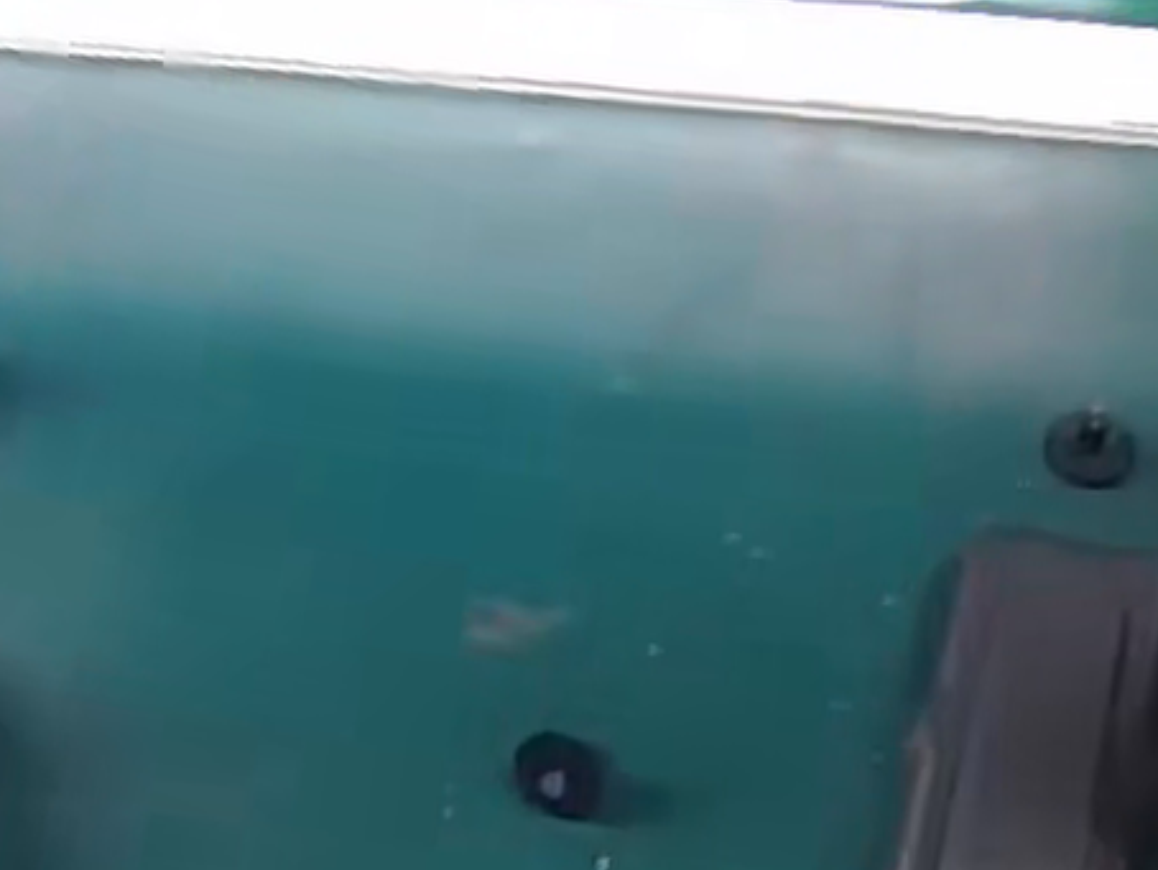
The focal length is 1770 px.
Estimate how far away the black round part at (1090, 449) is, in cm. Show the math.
Opposite edges: (1042, 449), (1137, 449)
Real size ~ 2.3 cm
Size in pixels = 1137 - 1042 = 95 px
Depth = focal length * real size / size in pixels = 1770 * 2.3 / 95 = 42.9 cm
